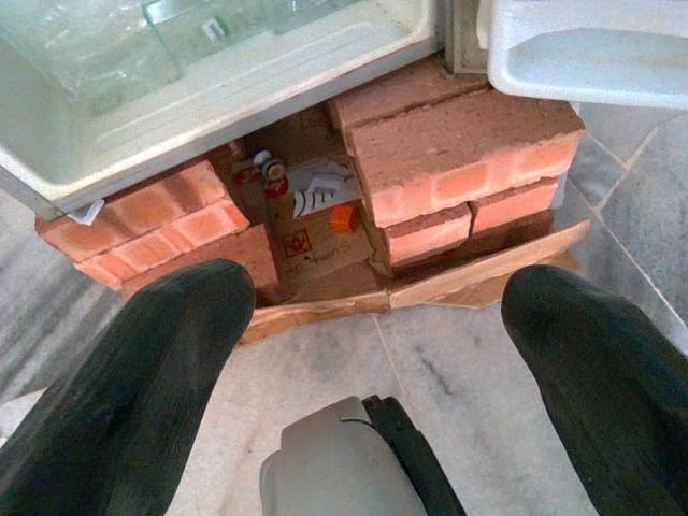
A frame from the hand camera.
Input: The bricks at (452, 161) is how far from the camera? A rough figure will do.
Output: 391 millimeters
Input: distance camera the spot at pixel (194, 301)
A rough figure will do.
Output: 75 millimeters
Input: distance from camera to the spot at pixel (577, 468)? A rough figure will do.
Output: 79 millimeters
